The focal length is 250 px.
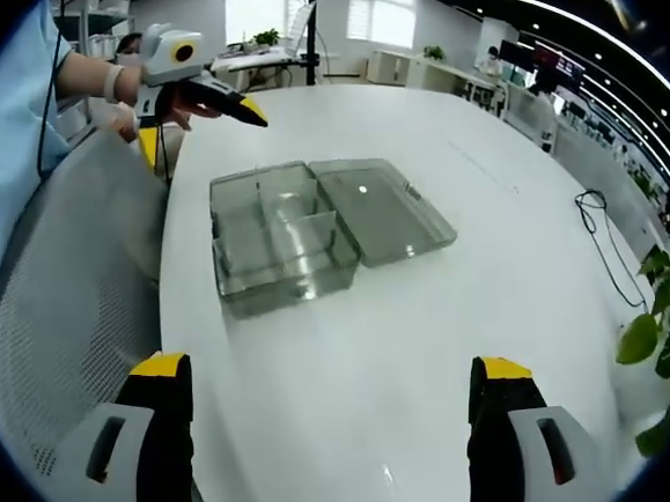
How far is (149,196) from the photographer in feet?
0.897

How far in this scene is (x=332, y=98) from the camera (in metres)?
0.621

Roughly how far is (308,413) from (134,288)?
9.04 inches

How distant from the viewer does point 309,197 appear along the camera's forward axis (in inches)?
11.24

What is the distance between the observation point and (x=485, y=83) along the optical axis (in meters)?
2.455

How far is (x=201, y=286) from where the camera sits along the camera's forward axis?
8.47 inches

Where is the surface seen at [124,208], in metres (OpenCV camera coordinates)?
(-0.269, -0.054, 0.223)

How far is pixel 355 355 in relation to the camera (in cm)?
18.6

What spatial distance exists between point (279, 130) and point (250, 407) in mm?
474

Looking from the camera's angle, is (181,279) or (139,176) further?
(139,176)

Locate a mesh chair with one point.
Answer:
(66,316)

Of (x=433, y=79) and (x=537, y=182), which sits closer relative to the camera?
(x=537, y=182)

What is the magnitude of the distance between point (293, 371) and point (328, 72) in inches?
189.87

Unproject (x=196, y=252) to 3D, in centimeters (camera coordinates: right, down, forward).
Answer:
(-15.4, 0.2, 24.0)

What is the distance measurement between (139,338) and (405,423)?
0.872 ft

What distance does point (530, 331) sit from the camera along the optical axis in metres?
0.198

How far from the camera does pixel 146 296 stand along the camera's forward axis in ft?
0.725

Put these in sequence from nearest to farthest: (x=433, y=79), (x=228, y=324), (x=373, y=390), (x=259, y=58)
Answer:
(x=373, y=390) → (x=228, y=324) → (x=259, y=58) → (x=433, y=79)
